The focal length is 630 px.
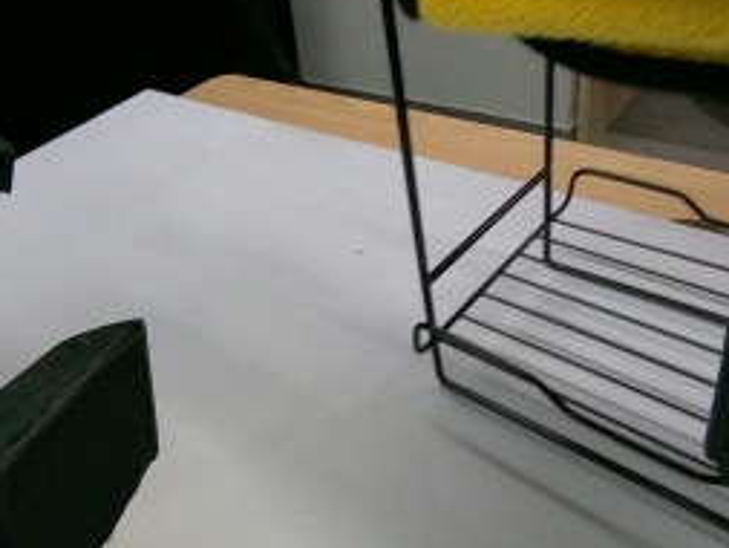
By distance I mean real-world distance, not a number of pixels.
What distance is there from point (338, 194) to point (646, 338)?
0.235 metres

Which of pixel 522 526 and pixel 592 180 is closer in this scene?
pixel 522 526

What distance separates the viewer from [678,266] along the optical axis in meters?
0.342

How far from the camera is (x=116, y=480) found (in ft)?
0.258

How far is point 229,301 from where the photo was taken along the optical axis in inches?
15.08

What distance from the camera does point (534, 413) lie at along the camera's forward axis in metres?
0.284

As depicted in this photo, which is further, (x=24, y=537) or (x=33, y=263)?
(x=33, y=263)

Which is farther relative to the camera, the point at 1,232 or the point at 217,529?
the point at 1,232

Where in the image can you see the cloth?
[701,1]

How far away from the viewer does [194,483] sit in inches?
11.19

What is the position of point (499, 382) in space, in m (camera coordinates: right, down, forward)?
(0.066, 0.053, 0.301)

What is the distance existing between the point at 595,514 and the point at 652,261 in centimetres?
16.4

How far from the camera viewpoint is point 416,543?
0.244 m

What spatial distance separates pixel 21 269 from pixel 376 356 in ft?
0.929

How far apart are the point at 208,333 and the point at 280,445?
0.322ft

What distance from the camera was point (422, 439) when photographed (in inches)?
11.12

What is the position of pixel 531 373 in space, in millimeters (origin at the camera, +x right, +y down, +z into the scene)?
(81, 49, 301)

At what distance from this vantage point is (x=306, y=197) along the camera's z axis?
461 millimetres
